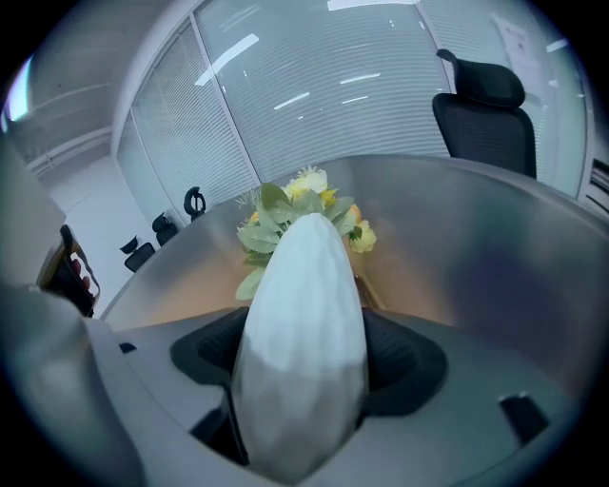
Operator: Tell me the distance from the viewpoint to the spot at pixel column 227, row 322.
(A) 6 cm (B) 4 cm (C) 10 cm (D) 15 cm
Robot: A
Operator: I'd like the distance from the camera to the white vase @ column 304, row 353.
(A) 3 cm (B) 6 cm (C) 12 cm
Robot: B
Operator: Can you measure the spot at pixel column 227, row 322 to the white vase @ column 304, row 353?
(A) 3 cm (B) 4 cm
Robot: B
